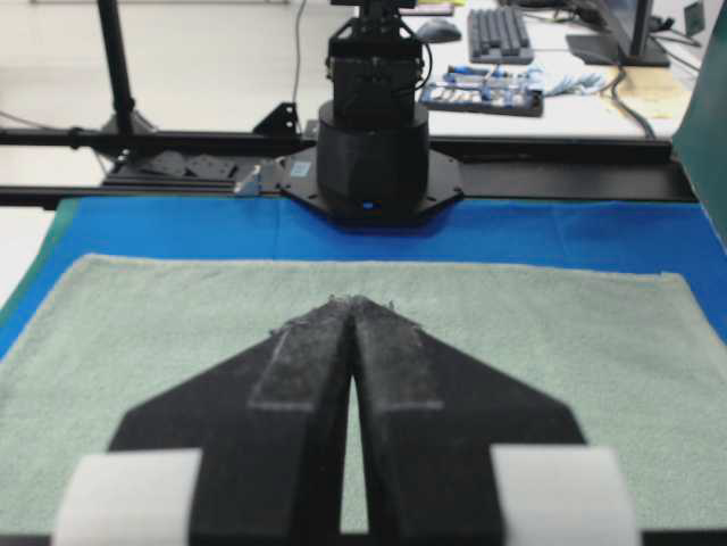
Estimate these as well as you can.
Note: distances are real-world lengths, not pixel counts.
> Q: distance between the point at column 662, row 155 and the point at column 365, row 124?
The distance is about 332 mm.
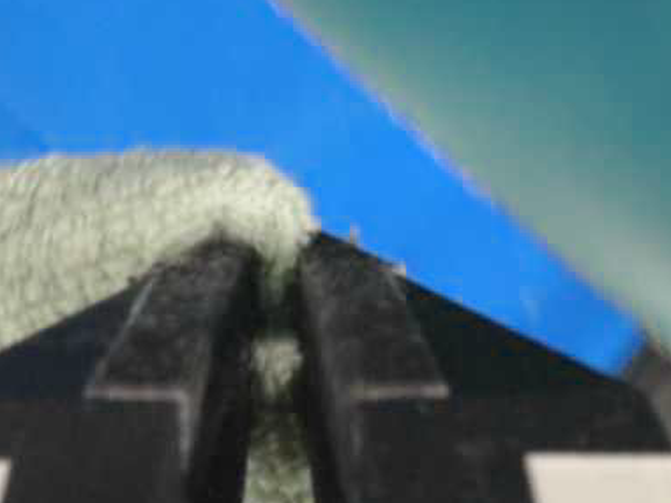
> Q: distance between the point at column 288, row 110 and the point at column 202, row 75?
The distance is about 44 mm.
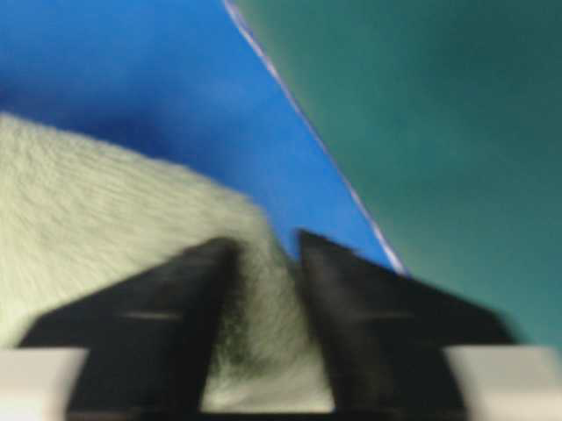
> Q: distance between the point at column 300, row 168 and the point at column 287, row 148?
The distance is about 10 mm.
